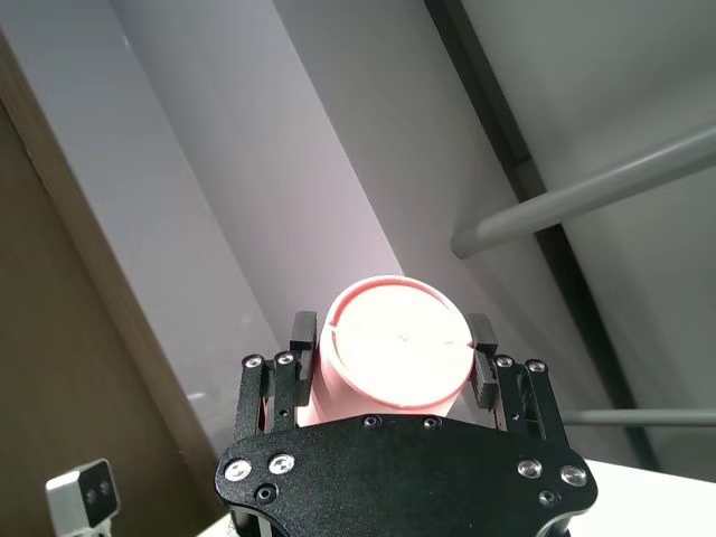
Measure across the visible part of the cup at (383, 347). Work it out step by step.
True size ≈ 5.6 cm
Opposite edges: (318, 352), (473, 341)
Size in pixels = sqrt((473 - 318)^2 + (352 - 341)^2) = 155 px
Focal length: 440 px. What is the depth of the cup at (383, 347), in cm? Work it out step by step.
Distance from the camera = focal length * true size / size in pixels = 440 * 5.6 / 155 = 15.9 cm
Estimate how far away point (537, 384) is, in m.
0.142
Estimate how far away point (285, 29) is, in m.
0.651
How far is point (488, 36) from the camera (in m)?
0.815
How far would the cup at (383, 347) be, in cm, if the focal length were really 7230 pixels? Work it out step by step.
Distance from the camera = focal length * true size / size in pixels = 7230 * 5.6 / 155 = 261.2 cm
